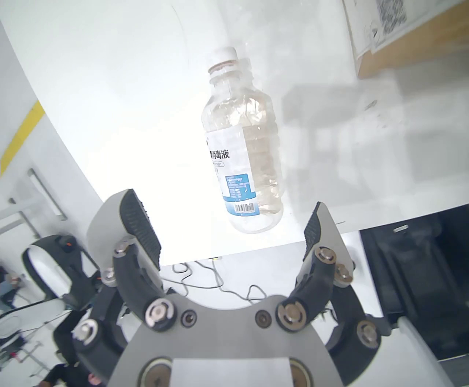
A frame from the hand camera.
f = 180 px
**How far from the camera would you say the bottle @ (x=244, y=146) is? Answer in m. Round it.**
0.16m from the camera.

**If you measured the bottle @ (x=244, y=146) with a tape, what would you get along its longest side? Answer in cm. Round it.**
It measures roughly 18cm.

